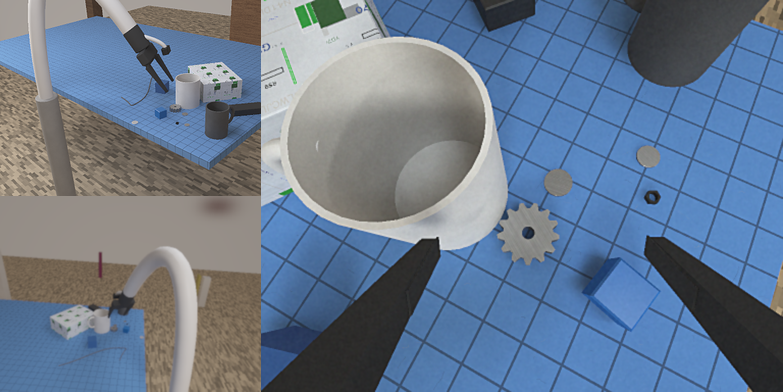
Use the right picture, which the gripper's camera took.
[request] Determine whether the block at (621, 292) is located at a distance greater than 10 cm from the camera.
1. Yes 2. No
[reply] 1
